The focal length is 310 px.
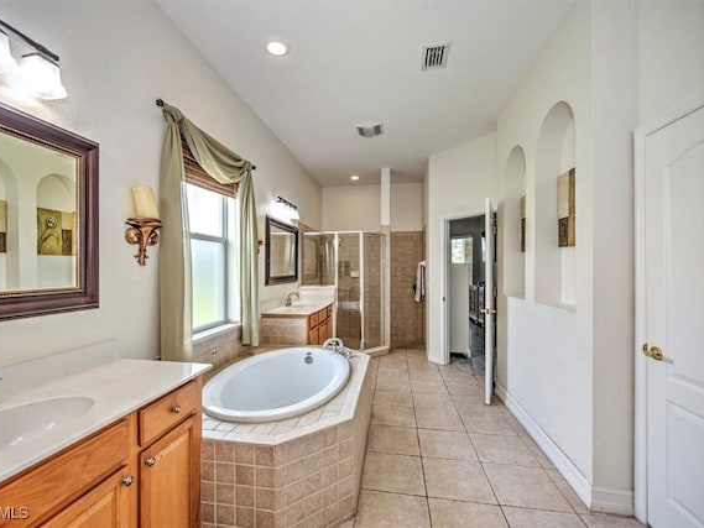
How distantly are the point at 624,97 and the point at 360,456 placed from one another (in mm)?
2488

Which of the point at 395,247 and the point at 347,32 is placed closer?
the point at 347,32

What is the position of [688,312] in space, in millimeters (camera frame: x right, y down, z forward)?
(1465, 211, 1437)

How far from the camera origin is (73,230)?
125 cm

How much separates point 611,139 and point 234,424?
8.10ft

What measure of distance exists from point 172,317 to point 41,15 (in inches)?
53.7

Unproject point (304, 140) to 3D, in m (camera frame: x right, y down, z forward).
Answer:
(-0.56, -1.45, 3.64)

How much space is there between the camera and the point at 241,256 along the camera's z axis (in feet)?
8.46

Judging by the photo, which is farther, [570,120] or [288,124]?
[288,124]

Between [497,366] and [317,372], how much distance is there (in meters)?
1.91

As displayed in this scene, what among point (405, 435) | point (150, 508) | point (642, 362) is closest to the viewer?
point (150, 508)

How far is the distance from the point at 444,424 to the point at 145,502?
2223 mm

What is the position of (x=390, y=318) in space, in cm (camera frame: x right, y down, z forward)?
(60, 88, 509)

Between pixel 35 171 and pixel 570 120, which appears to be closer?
pixel 35 171

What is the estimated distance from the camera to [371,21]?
1906 mm

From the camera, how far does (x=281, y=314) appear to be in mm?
3108

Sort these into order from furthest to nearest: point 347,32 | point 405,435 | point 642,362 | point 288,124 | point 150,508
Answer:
point 288,124, point 405,435, point 347,32, point 642,362, point 150,508

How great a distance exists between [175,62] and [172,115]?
0.37 m

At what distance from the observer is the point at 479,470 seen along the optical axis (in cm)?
204

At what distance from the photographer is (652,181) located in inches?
63.0

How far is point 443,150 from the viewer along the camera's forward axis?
4079 mm

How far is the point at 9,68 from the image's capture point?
975 millimetres

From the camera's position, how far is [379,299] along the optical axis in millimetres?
4757
